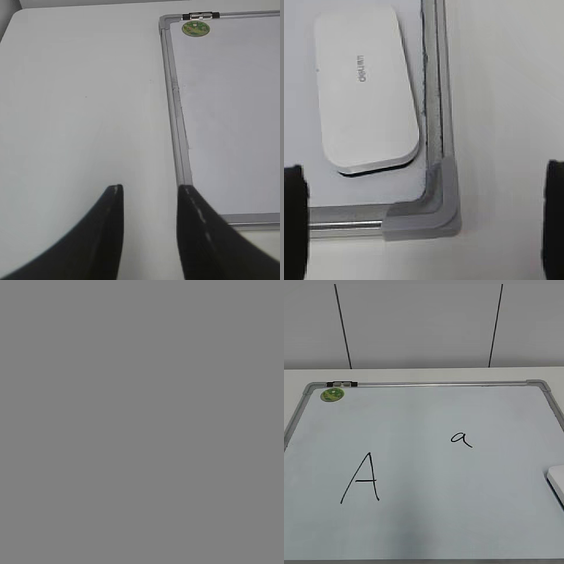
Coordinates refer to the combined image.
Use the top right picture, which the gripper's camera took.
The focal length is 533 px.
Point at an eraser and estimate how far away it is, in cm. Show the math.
Pixel: (366, 87)
Edges: (318, 99), (410, 81)
Apparent size = √((410 - 318)² + (99 - 81)²) = 94 px
Actual size ≈ 6.4 cm
Depth = focal length × actual size / apparent size = 533 × 6.4 / 94 = 36.3 cm
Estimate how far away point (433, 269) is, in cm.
31.5
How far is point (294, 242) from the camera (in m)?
0.107
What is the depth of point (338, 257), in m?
0.321
